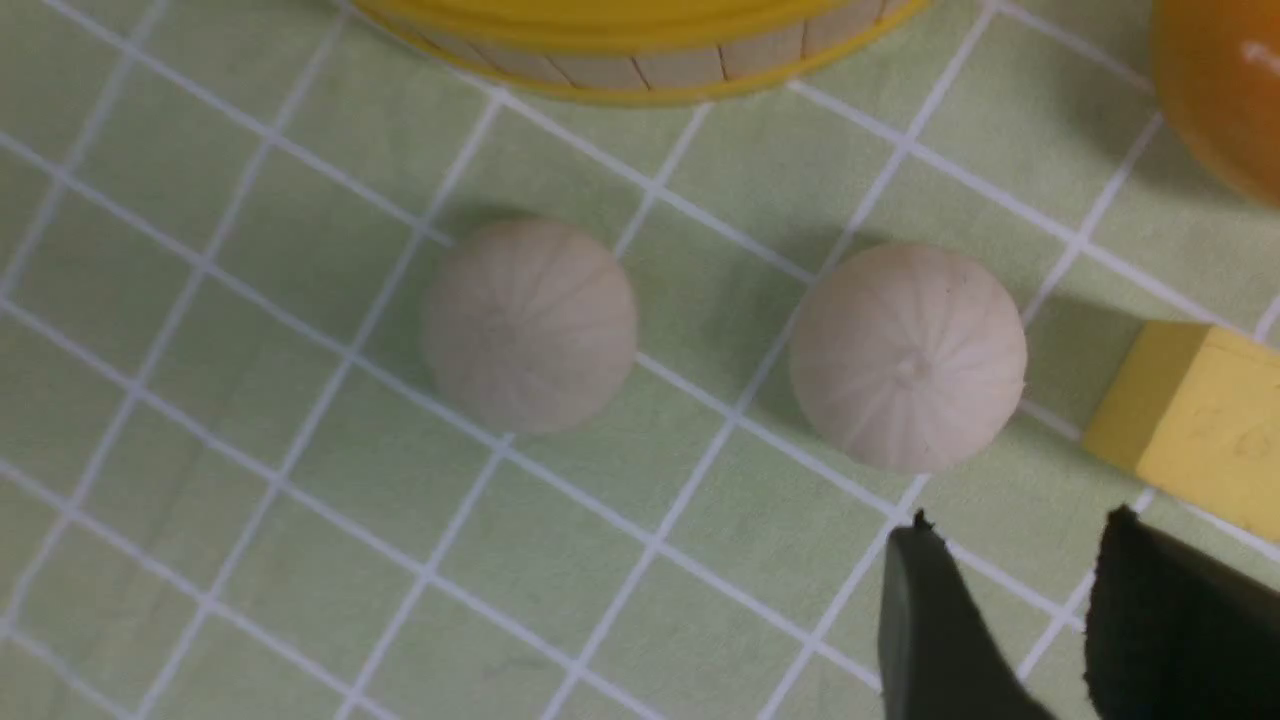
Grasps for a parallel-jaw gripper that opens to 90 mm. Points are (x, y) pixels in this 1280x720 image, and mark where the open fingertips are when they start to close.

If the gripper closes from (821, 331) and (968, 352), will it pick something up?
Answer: No

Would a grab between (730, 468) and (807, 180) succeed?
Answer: No

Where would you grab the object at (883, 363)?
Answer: [[857, 498], [930, 206]]

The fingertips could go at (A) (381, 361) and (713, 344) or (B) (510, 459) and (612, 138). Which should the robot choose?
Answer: A

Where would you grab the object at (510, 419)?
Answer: [[538, 181], [545, 470]]

